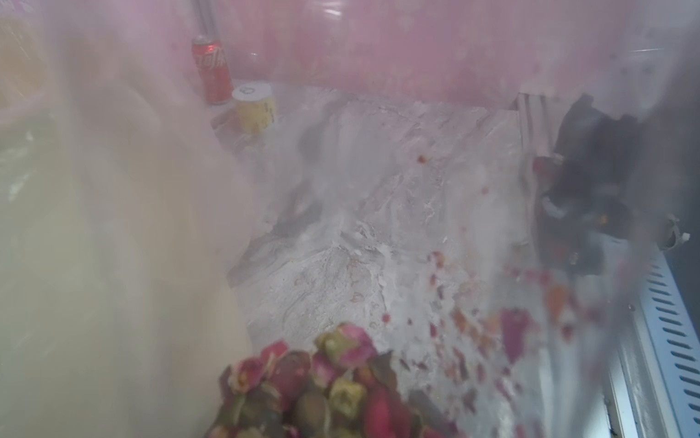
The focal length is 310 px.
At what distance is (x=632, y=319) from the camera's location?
1.091 ft

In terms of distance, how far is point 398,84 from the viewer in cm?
71.2

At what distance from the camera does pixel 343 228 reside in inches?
16.29

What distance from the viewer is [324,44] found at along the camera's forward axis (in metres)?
0.701

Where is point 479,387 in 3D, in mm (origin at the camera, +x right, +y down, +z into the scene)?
(116, 143, 285)

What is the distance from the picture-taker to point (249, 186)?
474mm

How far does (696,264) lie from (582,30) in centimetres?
39.8

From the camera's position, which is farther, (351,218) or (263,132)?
(263,132)

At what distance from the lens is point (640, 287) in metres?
0.356

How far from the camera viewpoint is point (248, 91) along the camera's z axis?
0.548 m

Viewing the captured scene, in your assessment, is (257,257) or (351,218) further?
(351,218)

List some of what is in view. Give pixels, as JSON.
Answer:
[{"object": "dried flower tea", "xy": [322, 422]}]

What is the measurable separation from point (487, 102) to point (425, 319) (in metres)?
0.527

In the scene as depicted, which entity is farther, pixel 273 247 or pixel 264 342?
pixel 273 247

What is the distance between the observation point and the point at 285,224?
0.419m

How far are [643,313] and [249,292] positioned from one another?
419mm

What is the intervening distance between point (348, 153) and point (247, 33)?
45.5cm

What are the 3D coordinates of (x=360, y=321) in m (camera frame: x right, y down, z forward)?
(0.010, 0.102, 0.328)
